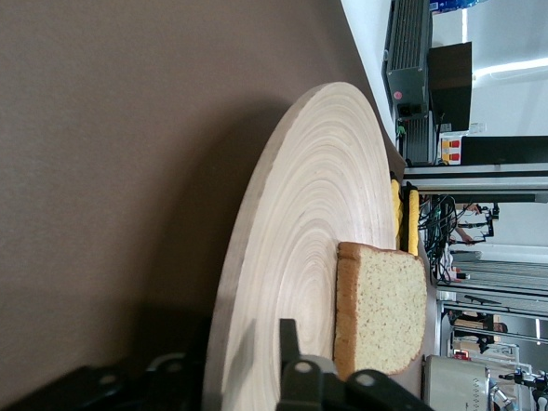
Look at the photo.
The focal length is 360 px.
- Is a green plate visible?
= No
- Which object lies further away from the lens, point x=14, y=198 or point x=295, y=158?
= point x=295, y=158
- Give a pixel on the bread, and its distance along the optical axis in mm. Answer "none" if you can't see it.
= x=380, y=311, 302 mm
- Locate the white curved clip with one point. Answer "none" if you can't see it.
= none
- Tell me how far into the scene point x=220, y=127 sits, measured from the camera. Give it in mm. Digits only.
= 173
